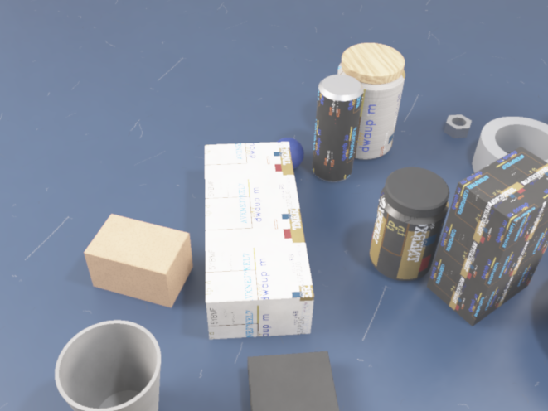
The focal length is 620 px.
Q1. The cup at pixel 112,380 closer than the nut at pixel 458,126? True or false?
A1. True.

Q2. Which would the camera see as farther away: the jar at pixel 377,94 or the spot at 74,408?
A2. jar at pixel 377,94

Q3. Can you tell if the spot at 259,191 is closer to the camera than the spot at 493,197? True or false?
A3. False.

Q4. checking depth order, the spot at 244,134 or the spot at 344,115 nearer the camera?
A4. spot at 344,115

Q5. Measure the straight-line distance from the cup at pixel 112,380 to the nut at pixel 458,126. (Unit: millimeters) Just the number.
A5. 573

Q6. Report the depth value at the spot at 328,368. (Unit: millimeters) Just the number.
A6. 581

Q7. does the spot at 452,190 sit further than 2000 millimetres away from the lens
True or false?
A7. False.

